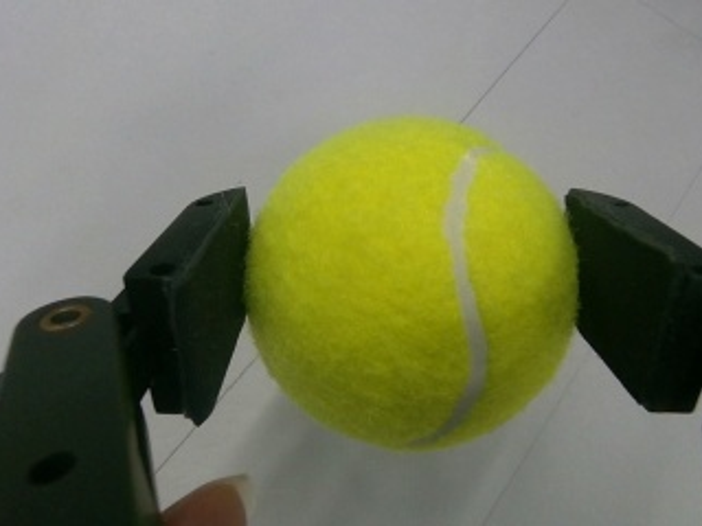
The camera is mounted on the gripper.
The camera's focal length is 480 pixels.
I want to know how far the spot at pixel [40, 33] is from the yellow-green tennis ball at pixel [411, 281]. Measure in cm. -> 20.5 cm
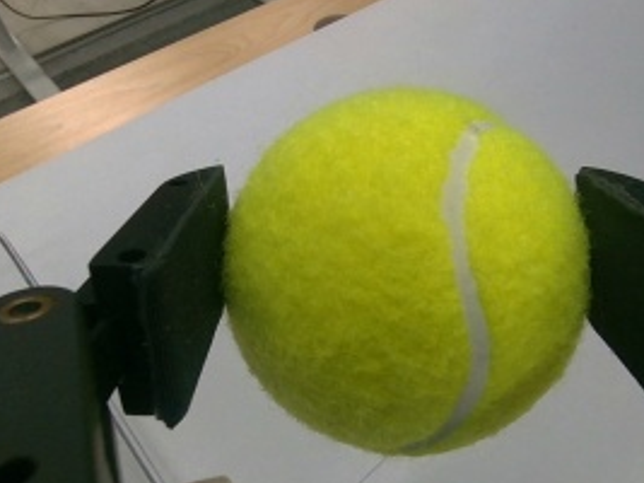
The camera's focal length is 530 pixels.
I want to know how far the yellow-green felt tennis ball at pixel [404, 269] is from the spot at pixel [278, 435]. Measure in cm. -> 19.0 cm
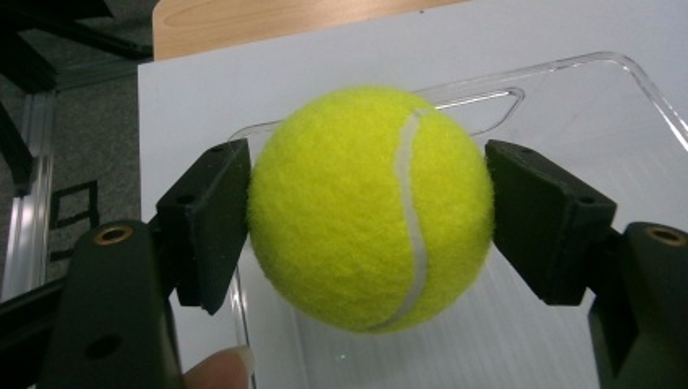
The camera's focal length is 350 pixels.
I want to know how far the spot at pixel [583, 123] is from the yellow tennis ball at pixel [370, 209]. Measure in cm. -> 19.1 cm
